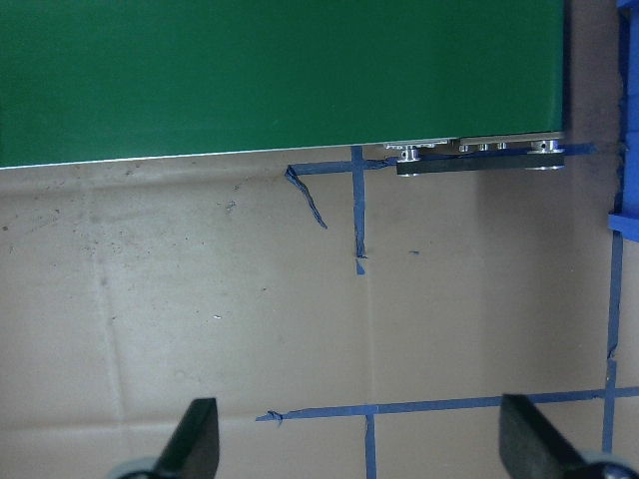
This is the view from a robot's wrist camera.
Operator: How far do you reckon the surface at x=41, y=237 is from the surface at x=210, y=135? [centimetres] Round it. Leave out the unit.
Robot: 21
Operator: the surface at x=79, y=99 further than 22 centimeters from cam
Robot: yes
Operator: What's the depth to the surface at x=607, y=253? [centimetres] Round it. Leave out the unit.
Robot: 43
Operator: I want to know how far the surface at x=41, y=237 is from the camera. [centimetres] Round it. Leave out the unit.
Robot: 43
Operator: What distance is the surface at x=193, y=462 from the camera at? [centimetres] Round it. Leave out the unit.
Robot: 12
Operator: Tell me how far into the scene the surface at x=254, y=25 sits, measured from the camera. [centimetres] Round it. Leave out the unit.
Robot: 34
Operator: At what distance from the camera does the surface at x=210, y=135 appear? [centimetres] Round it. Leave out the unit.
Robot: 35
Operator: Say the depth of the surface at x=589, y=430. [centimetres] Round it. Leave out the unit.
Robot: 46
